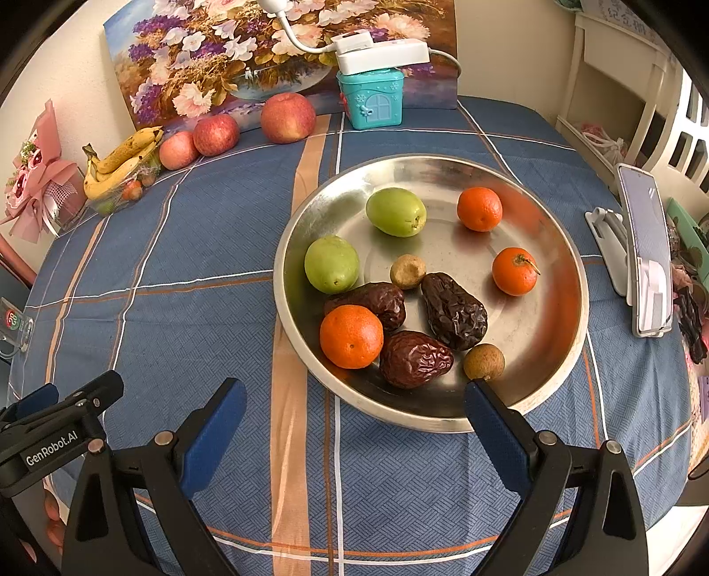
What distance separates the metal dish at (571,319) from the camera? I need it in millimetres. roughly 145 millimetres
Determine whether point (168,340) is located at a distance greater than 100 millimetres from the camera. yes
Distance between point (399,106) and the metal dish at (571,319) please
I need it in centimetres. roughly 32.8 centimetres
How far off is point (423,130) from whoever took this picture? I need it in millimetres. roughly 306 millimetres
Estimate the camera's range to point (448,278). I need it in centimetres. roughly 17.6 centimetres
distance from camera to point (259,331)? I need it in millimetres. roughly 196 millimetres
